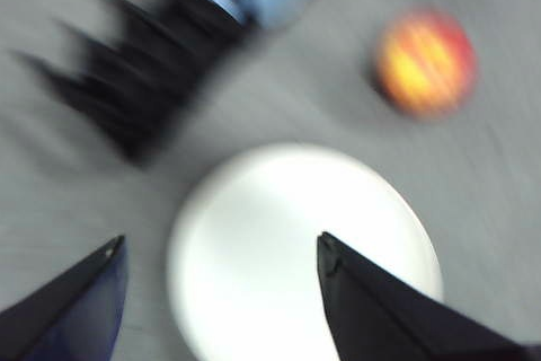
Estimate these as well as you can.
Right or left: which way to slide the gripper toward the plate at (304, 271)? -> right
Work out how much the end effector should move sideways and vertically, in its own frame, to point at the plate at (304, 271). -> 0.068 meters to the right; 0.173 meters down
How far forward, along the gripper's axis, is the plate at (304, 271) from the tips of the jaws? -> approximately 0.247 meters
